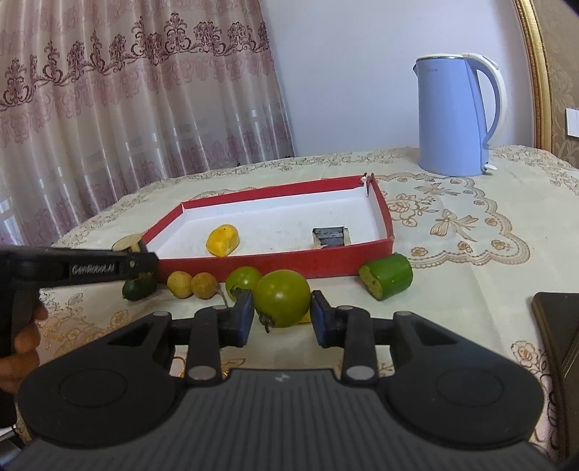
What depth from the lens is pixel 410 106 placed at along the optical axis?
1.015m

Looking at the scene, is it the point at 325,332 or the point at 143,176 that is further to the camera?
the point at 143,176

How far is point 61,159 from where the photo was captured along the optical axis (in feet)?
2.325

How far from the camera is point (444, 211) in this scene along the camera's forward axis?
0.305 meters

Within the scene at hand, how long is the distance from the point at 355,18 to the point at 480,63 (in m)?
0.924

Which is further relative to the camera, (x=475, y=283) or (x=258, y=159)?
(x=258, y=159)

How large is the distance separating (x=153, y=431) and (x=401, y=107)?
4.259 ft

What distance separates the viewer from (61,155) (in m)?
0.707

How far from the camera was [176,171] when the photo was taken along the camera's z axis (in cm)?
111.8

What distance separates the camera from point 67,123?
72.3 cm

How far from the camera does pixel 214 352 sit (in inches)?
2.61

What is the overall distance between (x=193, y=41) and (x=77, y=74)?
0.535 meters

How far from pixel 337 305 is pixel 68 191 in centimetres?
99.7

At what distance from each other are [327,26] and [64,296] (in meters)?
1.403

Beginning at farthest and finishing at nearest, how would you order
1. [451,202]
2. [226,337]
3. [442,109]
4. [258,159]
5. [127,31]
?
[258,159]
[127,31]
[442,109]
[451,202]
[226,337]

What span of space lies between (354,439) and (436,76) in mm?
523

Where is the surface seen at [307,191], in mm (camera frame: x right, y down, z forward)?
(40, -59, 403)

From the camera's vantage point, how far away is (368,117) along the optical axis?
3.800 feet

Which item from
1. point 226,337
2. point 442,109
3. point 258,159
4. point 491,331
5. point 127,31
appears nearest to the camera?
point 226,337

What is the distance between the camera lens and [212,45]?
1059 mm

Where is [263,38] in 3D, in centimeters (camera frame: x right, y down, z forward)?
(-9.5, -105.0, 121.1)

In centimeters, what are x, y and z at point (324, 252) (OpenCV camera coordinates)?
(3.7, 1.9, 22.9)

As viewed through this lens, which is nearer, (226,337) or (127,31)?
(226,337)
